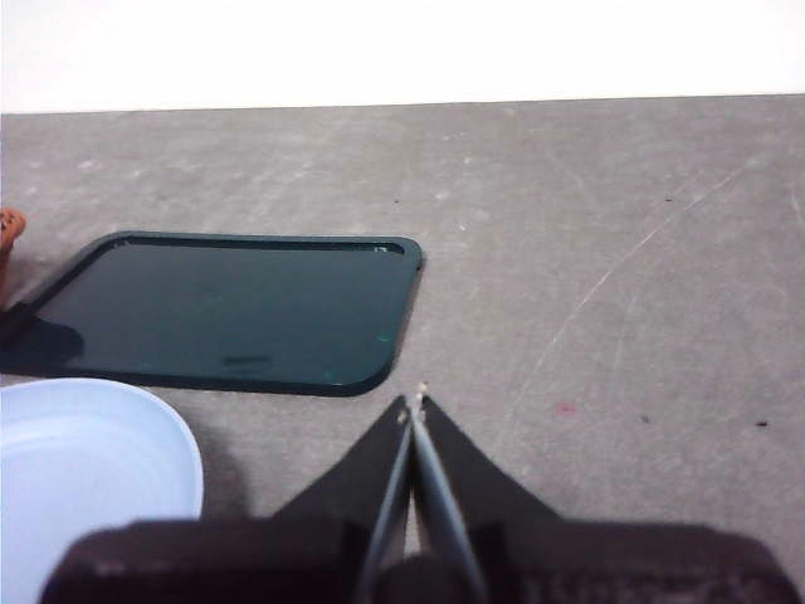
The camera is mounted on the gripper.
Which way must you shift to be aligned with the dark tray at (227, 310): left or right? Left
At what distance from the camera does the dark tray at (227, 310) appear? About 36.7 cm
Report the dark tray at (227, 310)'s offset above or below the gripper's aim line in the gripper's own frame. Down 6.7 cm
